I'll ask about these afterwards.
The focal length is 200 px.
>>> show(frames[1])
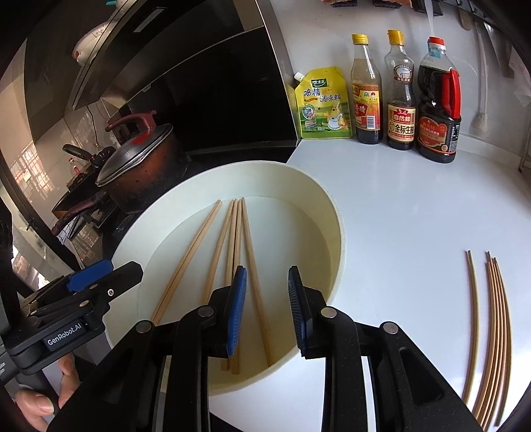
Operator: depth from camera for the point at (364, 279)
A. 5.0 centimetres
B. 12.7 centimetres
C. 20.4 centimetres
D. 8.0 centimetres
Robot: C
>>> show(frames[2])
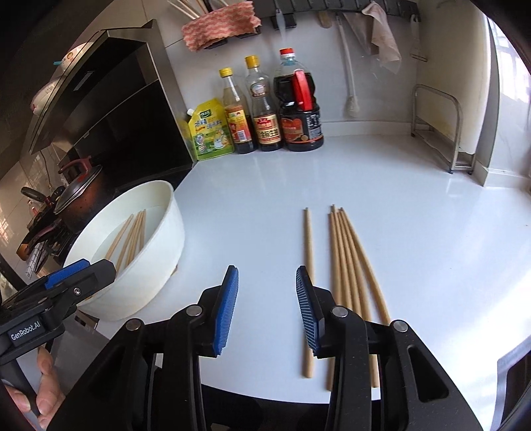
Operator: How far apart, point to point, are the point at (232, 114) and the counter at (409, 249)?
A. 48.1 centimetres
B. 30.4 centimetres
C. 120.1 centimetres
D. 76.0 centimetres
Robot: A
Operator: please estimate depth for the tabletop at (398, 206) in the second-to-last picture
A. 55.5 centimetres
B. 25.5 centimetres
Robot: B
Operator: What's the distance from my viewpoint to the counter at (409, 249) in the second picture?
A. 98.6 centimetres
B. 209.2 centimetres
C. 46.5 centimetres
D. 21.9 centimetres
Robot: D
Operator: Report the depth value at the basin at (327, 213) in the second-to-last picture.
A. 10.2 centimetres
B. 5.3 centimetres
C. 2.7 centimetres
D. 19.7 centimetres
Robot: D
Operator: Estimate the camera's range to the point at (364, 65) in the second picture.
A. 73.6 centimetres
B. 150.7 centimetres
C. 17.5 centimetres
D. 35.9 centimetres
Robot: D
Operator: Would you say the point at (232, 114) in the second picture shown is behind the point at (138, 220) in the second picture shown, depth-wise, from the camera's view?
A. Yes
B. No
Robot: A
